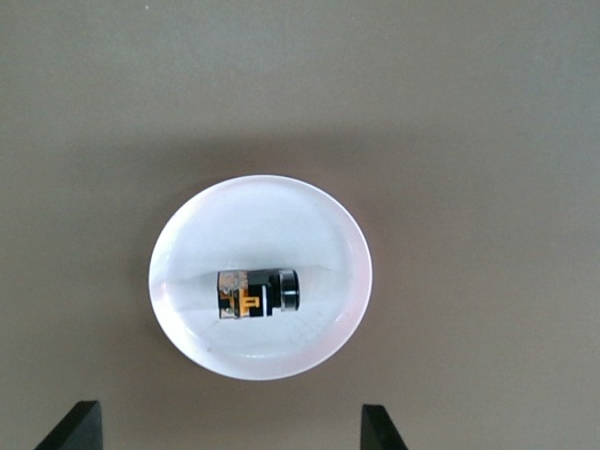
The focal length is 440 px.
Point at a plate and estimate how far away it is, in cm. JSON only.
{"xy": [260, 221], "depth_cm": 36.5}
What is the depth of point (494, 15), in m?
0.33
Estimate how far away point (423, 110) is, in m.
0.35
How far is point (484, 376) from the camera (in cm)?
43.7
